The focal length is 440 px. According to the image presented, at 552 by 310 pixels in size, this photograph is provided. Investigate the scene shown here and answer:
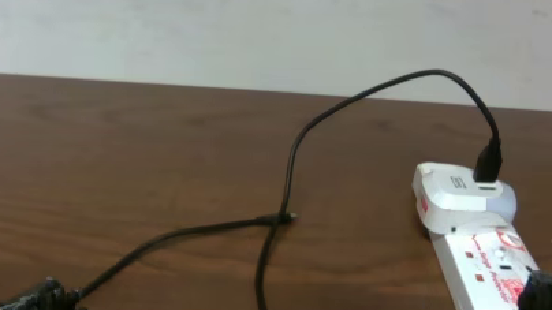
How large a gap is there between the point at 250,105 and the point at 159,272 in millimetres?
315

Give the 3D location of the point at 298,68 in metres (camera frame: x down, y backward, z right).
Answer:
(-0.118, -0.612, 0.032)

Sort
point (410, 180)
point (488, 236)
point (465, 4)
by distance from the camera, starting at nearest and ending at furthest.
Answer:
point (488, 236) → point (410, 180) → point (465, 4)

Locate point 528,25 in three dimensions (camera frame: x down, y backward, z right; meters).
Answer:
(-0.170, -0.569, 0.330)

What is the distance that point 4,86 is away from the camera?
634 mm

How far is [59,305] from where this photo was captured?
8.8cm

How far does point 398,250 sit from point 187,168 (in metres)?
0.224

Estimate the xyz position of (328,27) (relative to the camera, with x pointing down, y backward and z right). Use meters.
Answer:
(-0.167, -0.583, 0.070)

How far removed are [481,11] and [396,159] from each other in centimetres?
24.5

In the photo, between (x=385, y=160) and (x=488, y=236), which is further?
(x=385, y=160)

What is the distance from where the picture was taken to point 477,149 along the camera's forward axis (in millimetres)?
505

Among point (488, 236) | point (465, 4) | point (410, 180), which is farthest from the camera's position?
point (465, 4)

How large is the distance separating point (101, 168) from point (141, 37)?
8.75 inches

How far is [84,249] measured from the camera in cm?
34.9

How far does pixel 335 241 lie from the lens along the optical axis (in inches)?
14.31

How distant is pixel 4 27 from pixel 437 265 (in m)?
0.609

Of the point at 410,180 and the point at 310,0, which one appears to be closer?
the point at 410,180

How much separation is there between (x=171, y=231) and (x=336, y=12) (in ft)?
1.180

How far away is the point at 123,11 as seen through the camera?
0.580 m

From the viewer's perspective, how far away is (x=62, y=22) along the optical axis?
0.592 meters

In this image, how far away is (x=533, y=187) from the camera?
1.453ft

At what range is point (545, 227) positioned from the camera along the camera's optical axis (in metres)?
0.387

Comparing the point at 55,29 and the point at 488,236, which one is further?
the point at 55,29
